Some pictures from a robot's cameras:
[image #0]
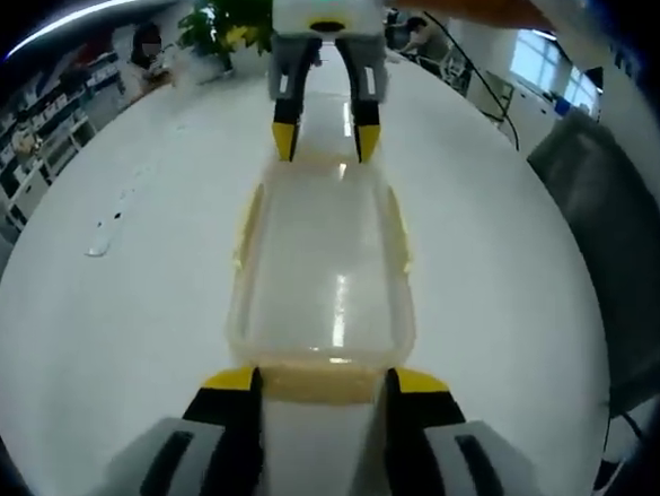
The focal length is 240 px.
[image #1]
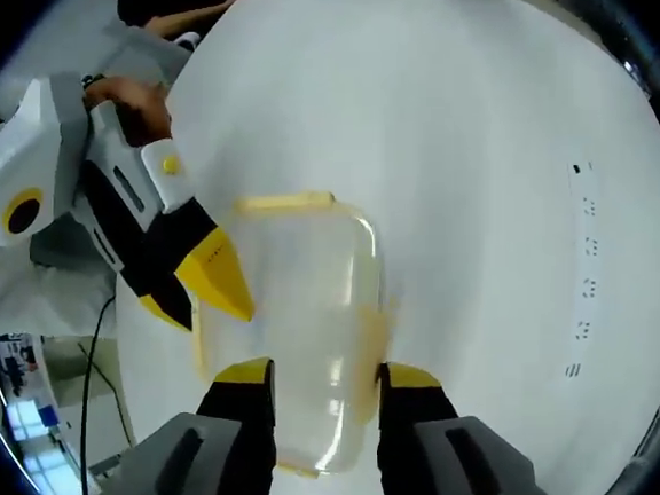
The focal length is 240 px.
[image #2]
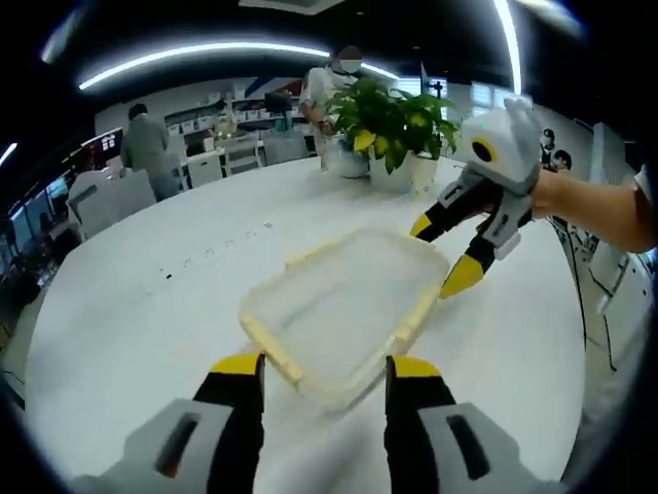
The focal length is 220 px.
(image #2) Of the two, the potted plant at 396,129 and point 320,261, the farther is the potted plant at 396,129.
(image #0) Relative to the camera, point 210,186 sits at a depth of 22 cm.
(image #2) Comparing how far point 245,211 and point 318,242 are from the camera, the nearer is point 318,242.
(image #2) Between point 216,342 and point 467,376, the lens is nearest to point 467,376.
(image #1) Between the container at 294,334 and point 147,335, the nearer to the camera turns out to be the container at 294,334.
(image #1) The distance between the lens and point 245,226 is 21 cm.
